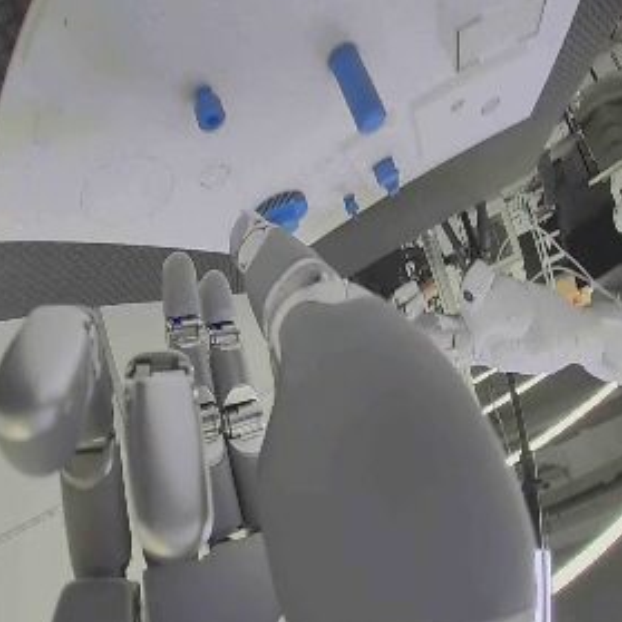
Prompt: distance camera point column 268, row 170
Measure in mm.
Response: 230 millimetres

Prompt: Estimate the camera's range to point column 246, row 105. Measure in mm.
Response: 158 millimetres

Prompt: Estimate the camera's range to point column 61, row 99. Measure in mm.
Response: 92 millimetres

